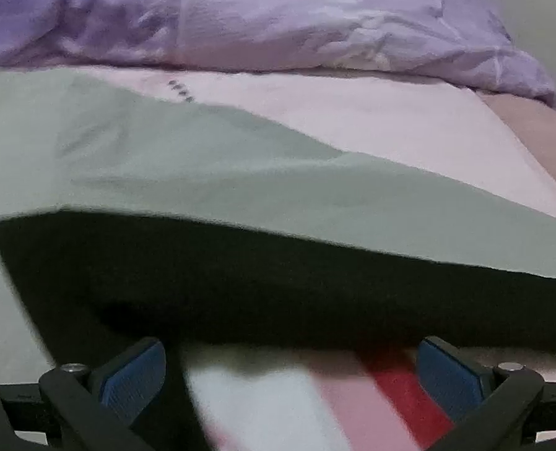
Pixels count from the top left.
### Report the depth value at the spot at pixel column 246, row 128. I need it in inches. Roughly is fine.
It's 13 inches away.

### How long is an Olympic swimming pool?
50 metres

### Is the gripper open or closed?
The gripper is open.

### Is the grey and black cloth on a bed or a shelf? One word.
Bed

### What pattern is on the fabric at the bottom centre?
It has red, pink and white stripes.

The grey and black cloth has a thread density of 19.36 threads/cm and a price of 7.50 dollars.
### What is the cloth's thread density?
The cloth's thread density is 19.36 threads/cm.

